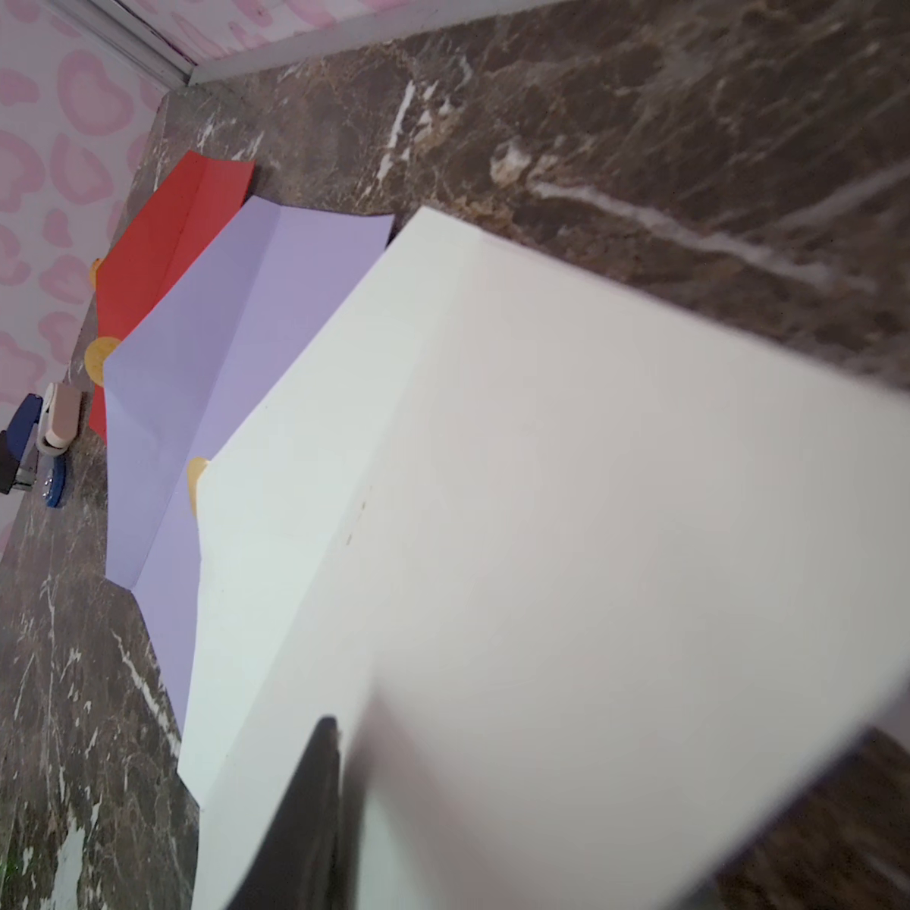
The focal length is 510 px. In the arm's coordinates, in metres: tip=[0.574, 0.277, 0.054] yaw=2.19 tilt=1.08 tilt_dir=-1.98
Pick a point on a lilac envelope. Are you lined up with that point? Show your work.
Lilac envelope: pixel (256, 295)
Going straight down, the gripper lands at: (499, 734)
Gap right in the picture ≈ -0.124 m
Gap up in the picture ≈ 0.183 m
Picture right, in the arm's axes = (cos(yaw), sin(yaw)) = (cos(2.19), sin(2.19)) = (-0.580, 0.814)
Picture up, in the arm's axes = (-sin(yaw), cos(yaw)) = (-0.814, -0.580)
Move = gap right * picture right + gap up * picture up = -0.124 * (-0.580, 0.814) + 0.183 * (-0.814, -0.580) = (-0.077, -0.207) m
Goal = tip + move = (0.574, 0.277) + (-0.077, -0.207) = (0.497, 0.070) m
Distance to move = sqrt((-0.077)^2 + (-0.207)^2) = 0.221 m
Lined up (within 0.02 m)? 0.221 >= 0.02, so no
